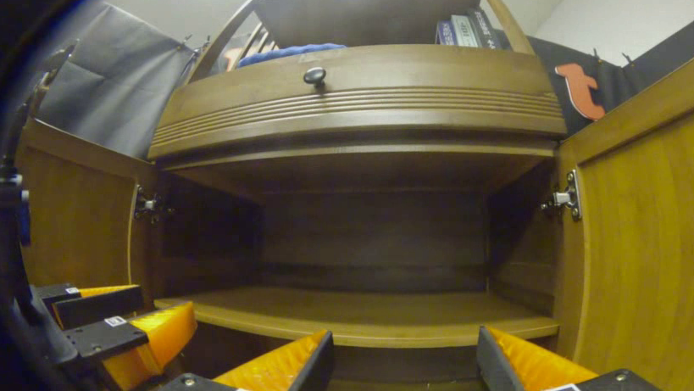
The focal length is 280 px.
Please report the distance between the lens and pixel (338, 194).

Around 66.7 cm.

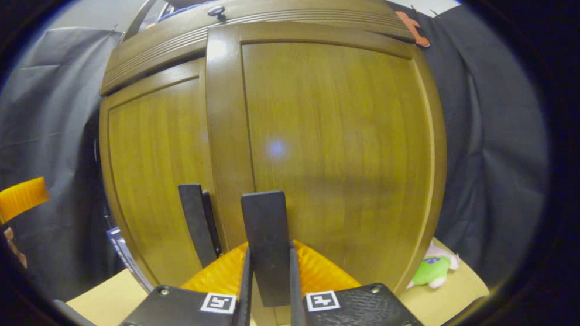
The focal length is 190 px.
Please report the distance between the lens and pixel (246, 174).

Around 14.4 cm.

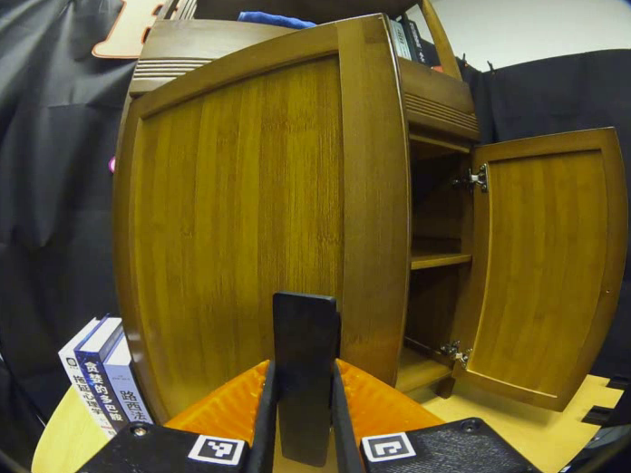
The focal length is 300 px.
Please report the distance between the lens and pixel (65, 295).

Around 48.4 cm.

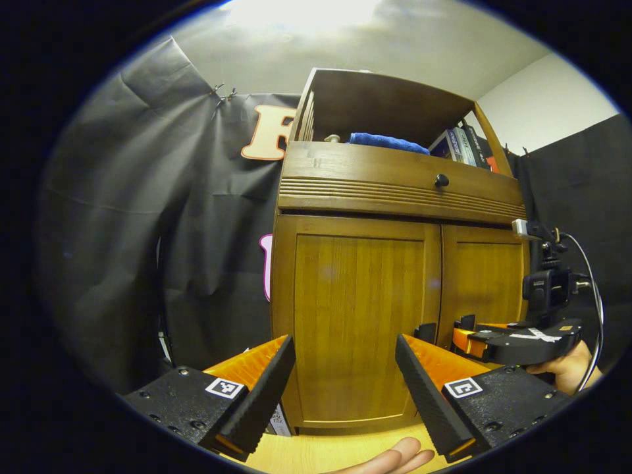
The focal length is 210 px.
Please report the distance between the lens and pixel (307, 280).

Around 29.2 cm.

